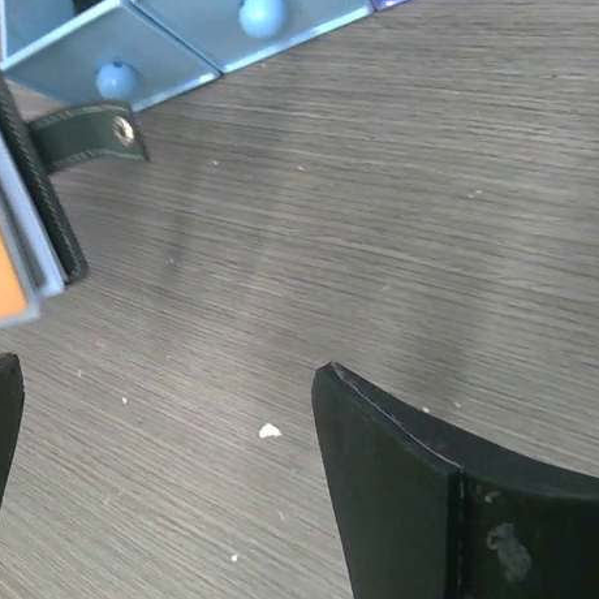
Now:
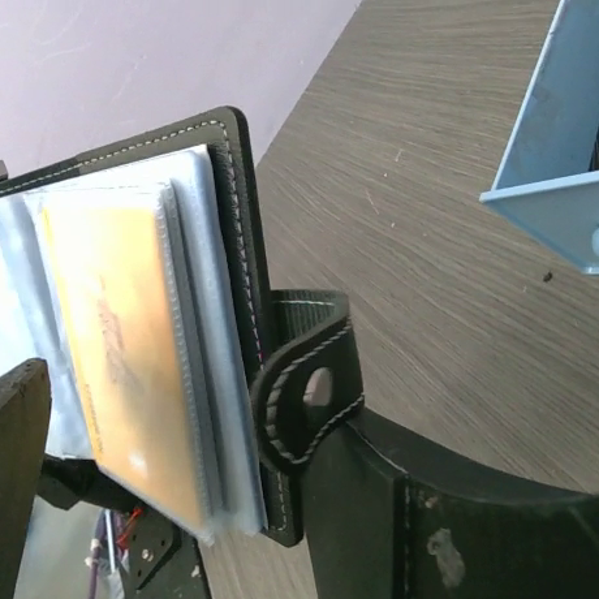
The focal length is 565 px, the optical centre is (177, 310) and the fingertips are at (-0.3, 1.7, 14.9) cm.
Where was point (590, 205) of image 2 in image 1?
[83, 54]
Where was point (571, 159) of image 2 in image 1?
[54, 14]
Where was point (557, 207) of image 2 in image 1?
[61, 62]
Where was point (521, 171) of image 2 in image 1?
[21, 35]
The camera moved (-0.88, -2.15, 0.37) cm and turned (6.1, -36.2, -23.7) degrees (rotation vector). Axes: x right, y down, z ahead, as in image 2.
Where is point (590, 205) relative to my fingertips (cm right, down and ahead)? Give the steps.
Same point in image 1: (83, 54)
Lens distortion: small
Without the rotation = (83, 54) rotated by (-6.1, 36.2, 23.7) degrees = (567, 151)
Parallax in y = 151 - 205 = -54 px
Pixels from centre = 151 - 310 = -159 px
Depth = (focal length · move down - pixels from centre · move ahead) / parallax = (565 · (-2.15) - (-159) · 0.37) / (-54) = (-1214.75 - (-58.83)) / (-54) = -1155.92 / (-54) = 21.4 cm
Right of the camera ≈ 15.9 cm
Down from the camera ≈ -4.0 cm
Offset = (right, down, depth) - fingertips = (15.9, -4.0, 21.4) - (-0.3, 1.7, 14.9) = (16.2, -5.7, 6.5) cm
Between the fingers? no
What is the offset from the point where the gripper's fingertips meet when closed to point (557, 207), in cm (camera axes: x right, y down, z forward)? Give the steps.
Same point in image 1: (61, 62)
Lens distortion: small
Without the rotation = (61, 62) rotated by (-6.1, 36.2, 23.7) degrees = (536, 155)
Parallax in y = 155 - 207 = -52 px
Pixels from centre = 155 - 310 = -155 px
Depth = (focal length · move down - pixels from centre · move ahead) / parallax = (565 · (-2.15) - (-155) · 0.37) / (-52) = (-1214.75 - (-57.35)) / (-52) = -1157.4 / (-52) = 22.3 cm
Right of the camera ≈ 15.2 cm
Down from the camera ≈ -4.1 cm
Offset = (right, down, depth) - fingertips = (15.2, -4.1, 22.3) - (-0.3, 1.7, 14.9) = (15.5, -5.8, 7.4) cm
Between the fingers? no
